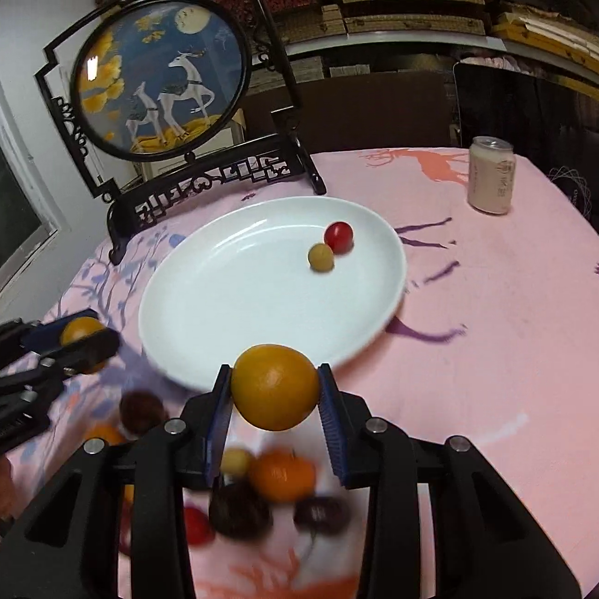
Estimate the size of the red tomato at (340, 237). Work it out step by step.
True size ~ 3.1 cm
Edges: (329, 225), (350, 249)
Size in the image = sqrt((350 - 329)**2 + (249 - 225)**2) = 32 px
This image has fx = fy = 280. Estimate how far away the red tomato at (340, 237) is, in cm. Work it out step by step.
Depth = focal length * true size / size in the image = 280 * 3.1 / 32 = 27.1 cm
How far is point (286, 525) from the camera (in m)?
0.132
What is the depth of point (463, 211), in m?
0.287
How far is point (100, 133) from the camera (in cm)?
34.7
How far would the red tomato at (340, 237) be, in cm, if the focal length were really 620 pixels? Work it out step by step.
Depth = focal length * true size / size in the image = 620 * 3.1 / 32 = 60.1 cm
